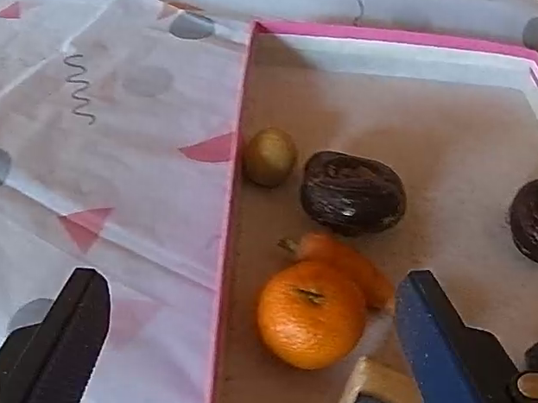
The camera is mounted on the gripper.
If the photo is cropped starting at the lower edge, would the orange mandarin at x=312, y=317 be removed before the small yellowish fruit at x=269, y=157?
yes
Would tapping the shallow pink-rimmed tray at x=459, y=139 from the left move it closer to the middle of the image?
no
